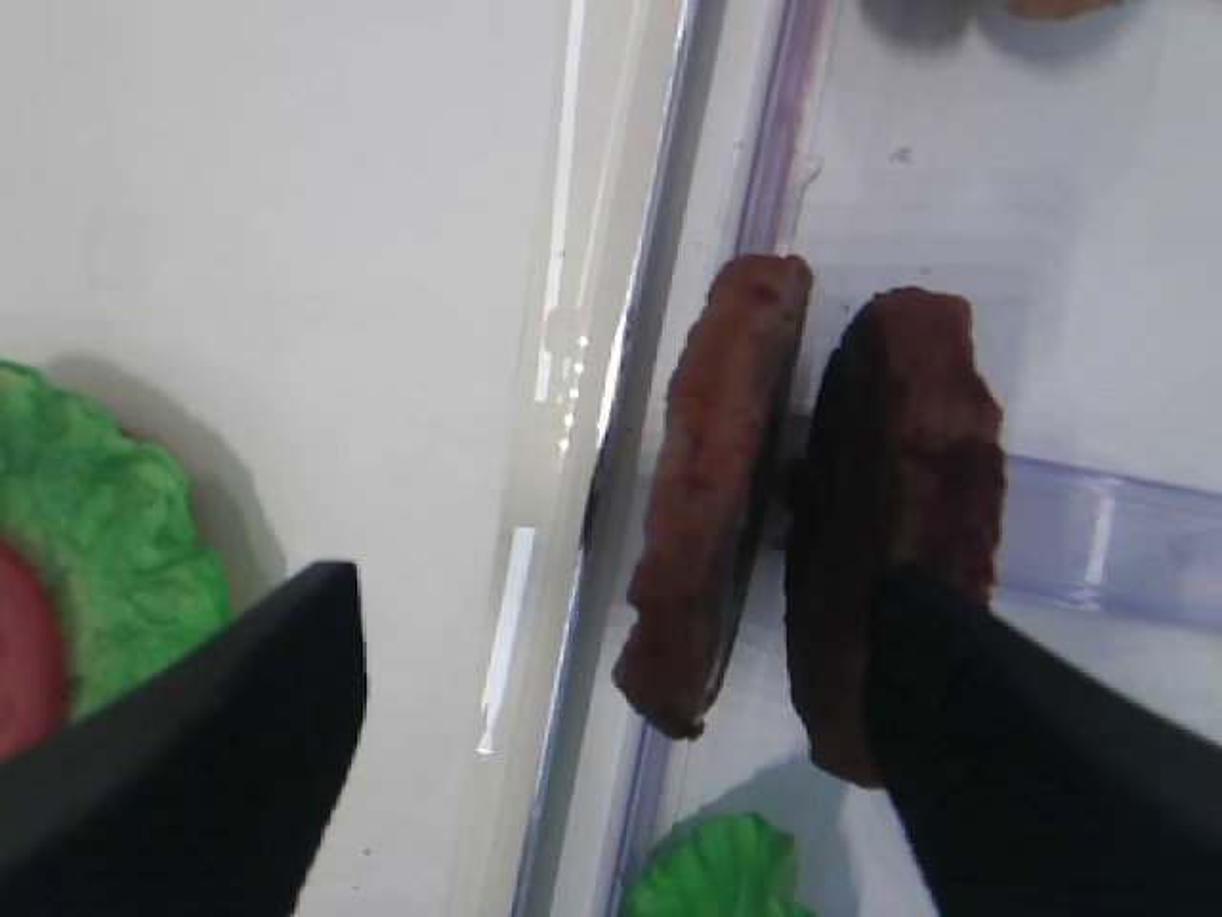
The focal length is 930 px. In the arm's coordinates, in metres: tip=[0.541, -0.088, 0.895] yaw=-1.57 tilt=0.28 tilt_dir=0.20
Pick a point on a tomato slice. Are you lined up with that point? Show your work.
Tomato slice: at (31, 644)
Where the gripper would land: (621, 569)
Gap right in the picture ≈ -0.134 m
Gap up in the picture ≈ -0.034 m
Picture right, in the arm's axes = (cos(yaw), sin(yaw)) = (cos(-1.57), sin(-1.57)) = (0.001, -1.000)
Picture up, in the arm's axes = (-sin(yaw), cos(yaw)) = (1.000, 0.001)
Move = gap right × picture right + gap up × picture up = -0.134 × (0.001, -1.000) + (-0.034) × (1.000, 0.001) = (-0.034, 0.134) m
New position = tip + move = (0.541, -0.088) + (-0.034, 0.134) = (0.507, 0.046) m
Length of the move = √((-0.034)² + 0.134²) = 0.138 m
Lined up (within 0.02 m)? 0.138 ≥ 0.02, so no
